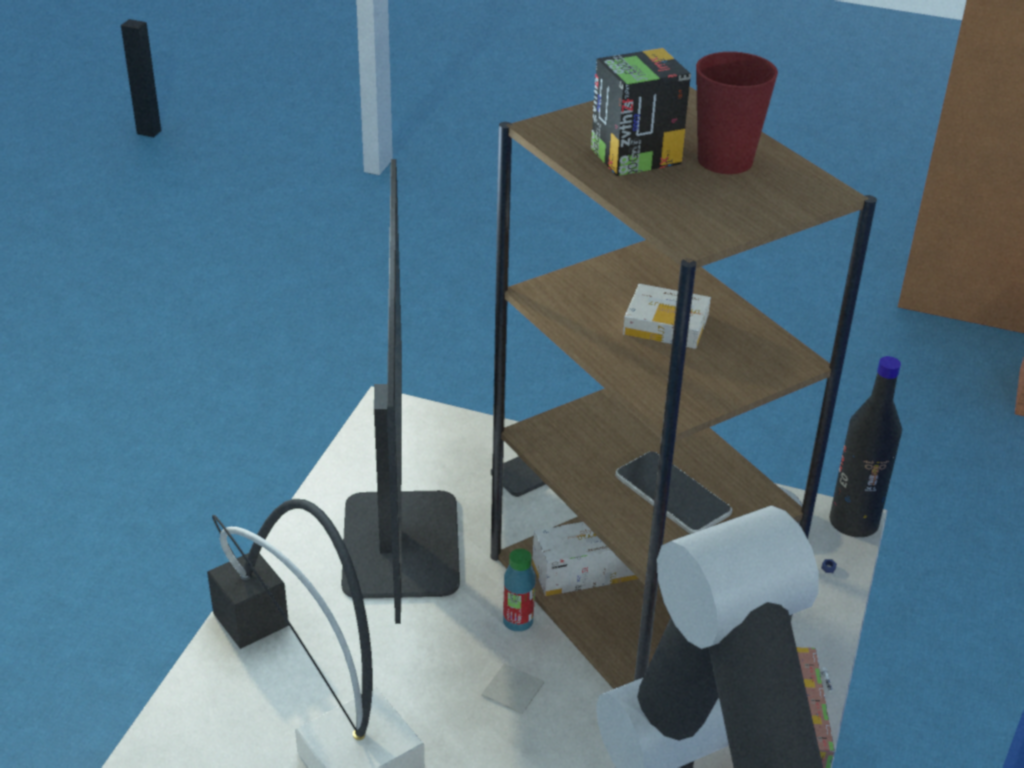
range the cup near (731, 108) to the phone near (684, 494): 54 centimeters.
the cup near (731, 108) depth from viewpoint: 157 centimeters.
the bottle near (519, 591) depth value: 198 centimeters.
farther object (the spot at (428, 465) | the spot at (721, 510)): The spot at (428, 465).
the bottle near (519, 591) → the spot at (342, 216) length: 287 centimeters.
estimated depth of the phone near (684, 494): 189 centimeters.
